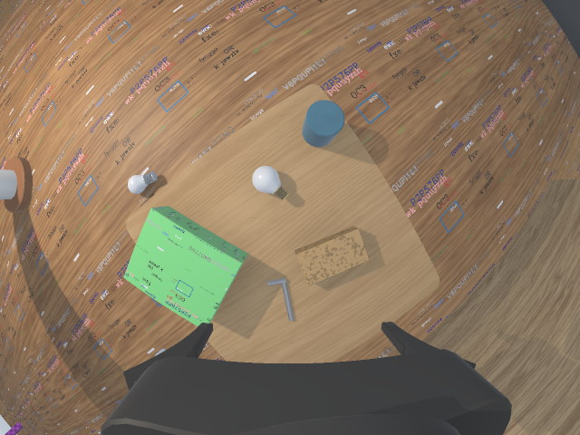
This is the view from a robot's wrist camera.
Input: So how far away from us is point 60,123 in this picture?
Output: 25.4 cm
Input: The bulb @ 268,181 and the cylinder @ 323,123: distance?
Output: 7.4 cm
Input: Estimate the camera's range to the cylinder @ 323,123.
Output: 21.5 cm
Input: Between point 360,32 and the hex key @ 285,295, what's the distance?
Output: 32.9 cm
Input: the depth at the bulb @ 268,181?
Output: 24.4 cm
Input: Where along the depth axis is the box @ 332,255, counting from the camera?
Output: 25.3 cm
Input: What depth does the camera see the hex key @ 285,295 at?
Output: 27.4 cm
